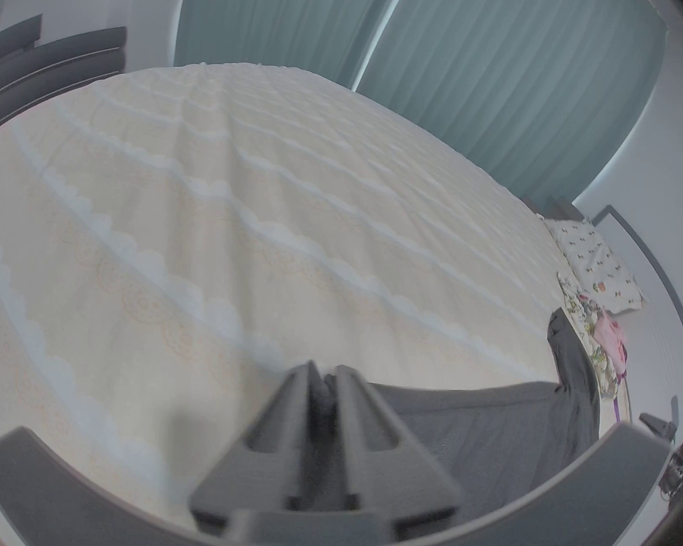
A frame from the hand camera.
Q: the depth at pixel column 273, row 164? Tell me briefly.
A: Approximately 198 millimetres.
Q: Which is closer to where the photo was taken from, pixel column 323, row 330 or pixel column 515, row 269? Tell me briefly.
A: Pixel column 323, row 330 is closer.
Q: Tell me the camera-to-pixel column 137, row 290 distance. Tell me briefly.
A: It's roughly 86 millimetres from the lens.
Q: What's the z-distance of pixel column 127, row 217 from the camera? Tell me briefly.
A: It's 101 millimetres away.
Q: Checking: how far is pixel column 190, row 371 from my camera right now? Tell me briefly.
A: About 82 millimetres from the camera.
